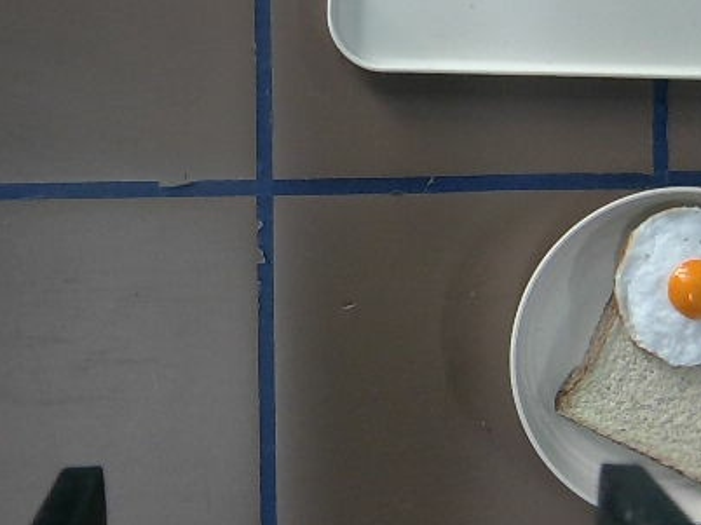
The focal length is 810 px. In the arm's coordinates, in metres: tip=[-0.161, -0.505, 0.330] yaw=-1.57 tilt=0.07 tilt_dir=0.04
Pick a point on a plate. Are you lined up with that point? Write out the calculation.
Plate: pixel (569, 288)
Where the gripper would land: (304, 270)
Error right in the picture ≈ 0.160 m
Error up in the picture ≈ -0.011 m
Picture right, in the arm's axes = (cos(yaw), sin(yaw)) = (cos(-1.57), sin(-1.57)) = (0.001, -1.000)
Picture up, in the arm's axes = (-sin(yaw), cos(yaw)) = (1.000, 0.001)
Move = error right * picture right + error up * picture up = 0.160 * (0.001, -1.000) + (-0.011) * (1.000, 0.001) = (-0.011, -0.160) m
New position = tip + move = (-0.161, -0.505) + (-0.011, -0.160) = (-0.172, -0.665) m
Length of the move = sqrt((-0.011)^2 + (-0.160)^2) = 0.160 m
Lined up (within 0.02 m)? 0.160 >= 0.02, so no
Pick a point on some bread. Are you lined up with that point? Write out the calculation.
Bread: pixel (686, 419)
Where the gripper would land: (304, 270)
Error right in the picture ≈ 0.226 m
Error up in the picture ≈ -0.088 m
Picture right, in the arm's axes = (cos(yaw), sin(yaw)) = (cos(-1.57), sin(-1.57)) = (0.001, -1.000)
Picture up, in the arm's axes = (-sin(yaw), cos(yaw)) = (1.000, 0.001)
Move = error right * picture right + error up * picture up = 0.226 * (0.001, -1.000) + (-0.088) * (1.000, 0.001) = (-0.088, -0.226) m
New position = tip + move = (-0.161, -0.505) + (-0.088, -0.226) = (-0.249, -0.731) m
Length of the move = sqrt((-0.088)^2 + (-0.226)^2) = 0.243 m
Lined up (within 0.02 m)? 0.243 >= 0.02, so no
